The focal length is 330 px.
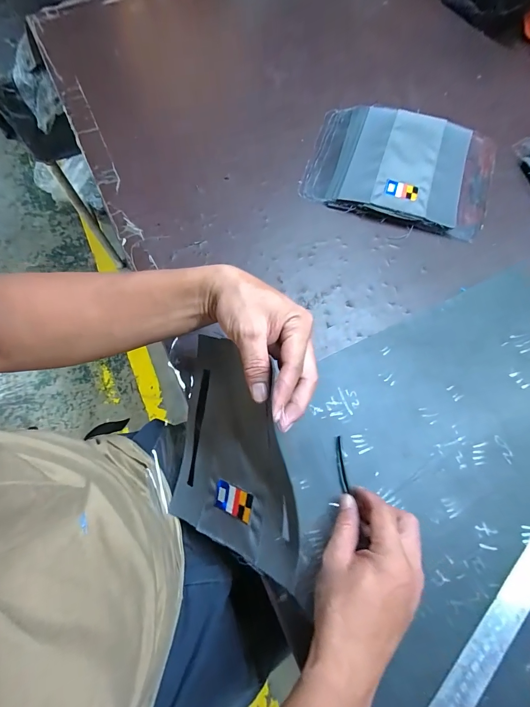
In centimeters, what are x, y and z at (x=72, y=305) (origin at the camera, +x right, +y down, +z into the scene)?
(-18.6, -4.6, 31.9)

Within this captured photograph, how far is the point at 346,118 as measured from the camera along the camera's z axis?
22.94 inches

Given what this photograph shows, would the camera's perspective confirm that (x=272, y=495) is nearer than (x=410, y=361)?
Yes

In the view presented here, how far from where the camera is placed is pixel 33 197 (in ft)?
5.143

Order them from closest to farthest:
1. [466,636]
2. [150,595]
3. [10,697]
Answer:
[10,697] → [150,595] → [466,636]

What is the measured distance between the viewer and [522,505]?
0.354 meters

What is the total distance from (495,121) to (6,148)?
7.211 ft

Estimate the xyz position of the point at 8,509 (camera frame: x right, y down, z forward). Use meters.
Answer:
(-0.169, 0.102, 0.217)

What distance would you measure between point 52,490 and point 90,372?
3.604 feet

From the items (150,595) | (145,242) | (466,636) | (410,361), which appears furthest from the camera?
(145,242)

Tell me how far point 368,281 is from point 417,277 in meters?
0.069

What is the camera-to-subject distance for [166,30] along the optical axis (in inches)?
33.53

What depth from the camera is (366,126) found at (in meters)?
0.562

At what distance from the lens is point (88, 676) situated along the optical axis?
0.719 feet

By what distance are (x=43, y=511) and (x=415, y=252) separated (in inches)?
20.42

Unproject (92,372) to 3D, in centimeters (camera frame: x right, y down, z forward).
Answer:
(-64.4, 7.1, 123.1)

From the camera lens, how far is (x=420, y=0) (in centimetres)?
65.9

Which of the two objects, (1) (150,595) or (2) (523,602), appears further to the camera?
(2) (523,602)

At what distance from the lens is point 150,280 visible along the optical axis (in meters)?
0.318

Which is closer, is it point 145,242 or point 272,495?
point 272,495

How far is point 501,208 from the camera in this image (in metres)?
0.515

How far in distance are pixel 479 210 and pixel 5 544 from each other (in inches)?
26.46

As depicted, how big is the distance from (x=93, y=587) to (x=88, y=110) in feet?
2.500
